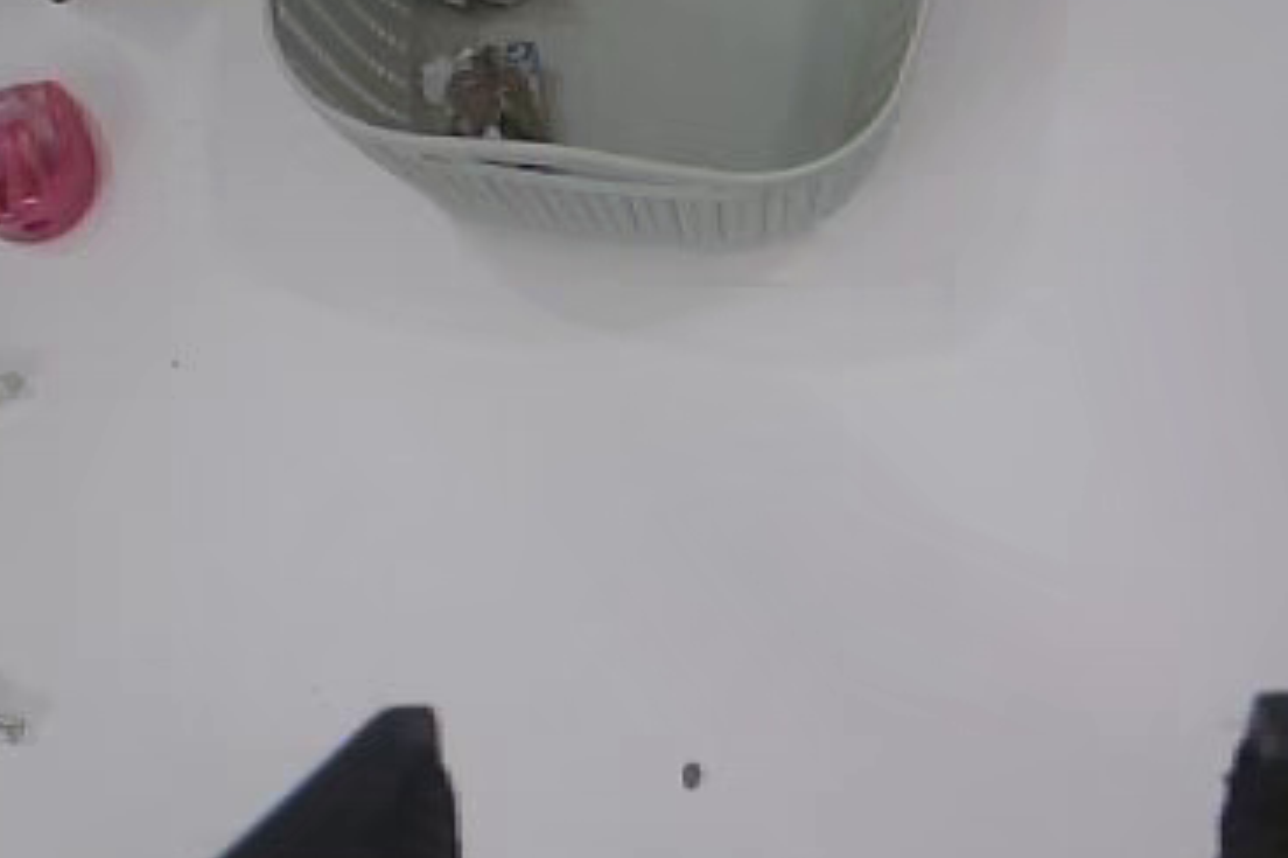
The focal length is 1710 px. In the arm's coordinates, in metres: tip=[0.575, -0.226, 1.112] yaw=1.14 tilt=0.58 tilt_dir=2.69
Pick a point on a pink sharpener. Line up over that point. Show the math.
Pink sharpener: at (15, 148)
Spot straight below the gripper: (794, 678)
Offset right in the image ≈ -0.206 m
Offset up in the image ≈ 0.142 m
Image right, in the arm's axes = (cos(yaw), sin(yaw)) = (cos(1.14), sin(1.14)) = (0.418, 0.909)
Image up, in the arm's axes = (-sin(yaw), cos(yaw)) = (-0.909, 0.418)
Move = offset right × image right + offset up × image up = -0.206 × (0.418, 0.909) + 0.142 × (-0.909, 0.418) = (-0.215, -0.128) m
Goal = tip + move = (0.575, -0.226) + (-0.215, -0.128) = (0.360, -0.354) m
Distance to move = √((-0.215)² + (-0.128)²) = 0.250 m
Lined up before the move (within 0.02 m)? 0.250 ≥ 0.02, so no
